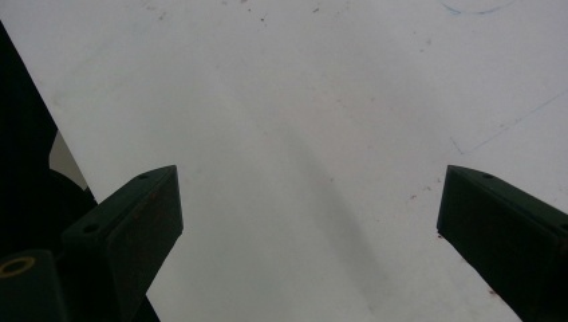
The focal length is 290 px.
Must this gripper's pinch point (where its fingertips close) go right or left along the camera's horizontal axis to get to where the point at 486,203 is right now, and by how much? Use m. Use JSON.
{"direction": "right", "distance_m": 0.044}

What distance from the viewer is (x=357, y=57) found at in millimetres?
214

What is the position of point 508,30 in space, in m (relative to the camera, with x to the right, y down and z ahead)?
(0.159, -0.092, 0.205)

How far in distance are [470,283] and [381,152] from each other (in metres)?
0.10

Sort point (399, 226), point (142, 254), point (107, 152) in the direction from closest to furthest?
point (142, 254) → point (399, 226) → point (107, 152)

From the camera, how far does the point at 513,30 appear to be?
20.5 centimetres

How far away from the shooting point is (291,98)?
0.22 metres

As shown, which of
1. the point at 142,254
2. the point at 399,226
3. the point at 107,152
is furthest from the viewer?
the point at 107,152

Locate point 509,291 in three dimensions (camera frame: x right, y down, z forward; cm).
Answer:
(5.5, 3.2, 7.0)

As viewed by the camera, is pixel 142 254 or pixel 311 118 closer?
pixel 142 254

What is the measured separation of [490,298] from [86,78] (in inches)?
13.46

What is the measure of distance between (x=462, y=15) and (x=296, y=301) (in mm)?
237

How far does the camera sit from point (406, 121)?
0.21 m

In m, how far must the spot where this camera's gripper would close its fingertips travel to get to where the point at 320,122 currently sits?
0.11

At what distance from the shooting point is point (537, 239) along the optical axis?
62mm

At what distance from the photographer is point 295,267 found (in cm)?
20.6

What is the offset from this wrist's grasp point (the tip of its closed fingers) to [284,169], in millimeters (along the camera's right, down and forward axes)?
(-8, 0, 100)

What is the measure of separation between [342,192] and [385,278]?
65 millimetres

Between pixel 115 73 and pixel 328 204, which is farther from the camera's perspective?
pixel 115 73

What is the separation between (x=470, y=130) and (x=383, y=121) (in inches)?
2.35

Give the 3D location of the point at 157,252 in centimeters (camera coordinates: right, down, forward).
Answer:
(-3.6, 2.6, 8.2)

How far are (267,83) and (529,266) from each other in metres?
0.19

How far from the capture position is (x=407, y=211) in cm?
20.1

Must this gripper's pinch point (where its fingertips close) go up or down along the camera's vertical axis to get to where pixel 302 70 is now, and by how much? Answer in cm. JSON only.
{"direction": "up", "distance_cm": 7.4}

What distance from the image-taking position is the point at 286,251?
208mm

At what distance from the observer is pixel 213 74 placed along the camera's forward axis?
0.23m
